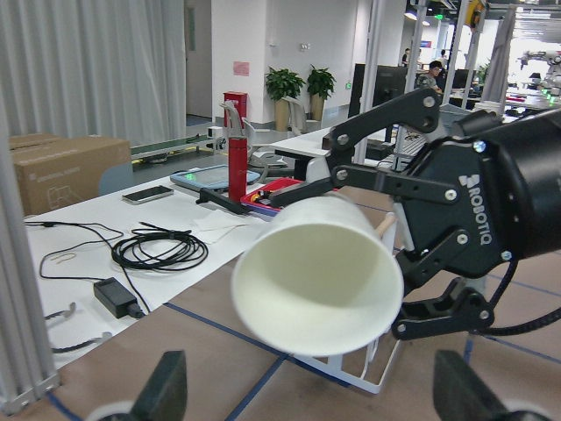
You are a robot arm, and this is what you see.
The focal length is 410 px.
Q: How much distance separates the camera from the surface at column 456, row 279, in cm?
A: around 26.0 centimeters
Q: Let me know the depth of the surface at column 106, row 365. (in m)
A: around 0.564 meters
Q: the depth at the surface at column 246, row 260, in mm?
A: around 223 millimeters
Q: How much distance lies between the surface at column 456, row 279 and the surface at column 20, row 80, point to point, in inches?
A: around 148.4 inches
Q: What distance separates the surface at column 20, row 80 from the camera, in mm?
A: around 3160 millimeters
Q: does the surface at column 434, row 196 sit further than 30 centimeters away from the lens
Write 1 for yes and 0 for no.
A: 0
